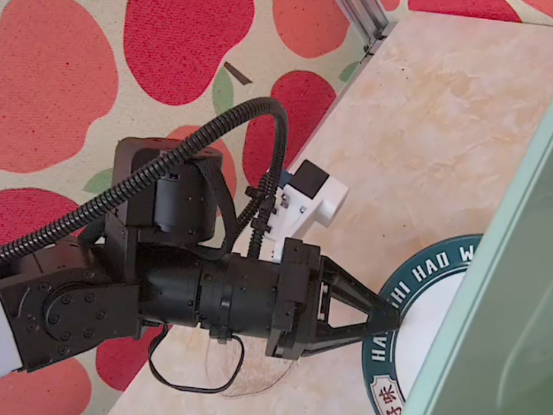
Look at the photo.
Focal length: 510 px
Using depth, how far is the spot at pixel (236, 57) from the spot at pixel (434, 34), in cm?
25.5 centimeters
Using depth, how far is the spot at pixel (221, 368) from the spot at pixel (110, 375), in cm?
24.5 centimeters
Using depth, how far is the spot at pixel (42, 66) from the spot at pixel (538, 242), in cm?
54.6 centimeters
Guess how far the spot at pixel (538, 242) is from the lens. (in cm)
23.0 centimeters
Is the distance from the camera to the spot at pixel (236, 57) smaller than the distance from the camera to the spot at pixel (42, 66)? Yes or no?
No
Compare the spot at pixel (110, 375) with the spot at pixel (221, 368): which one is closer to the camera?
The spot at pixel (221, 368)
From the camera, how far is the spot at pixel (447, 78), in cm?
59.5 centimeters
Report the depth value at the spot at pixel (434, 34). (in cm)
65.2 centimeters
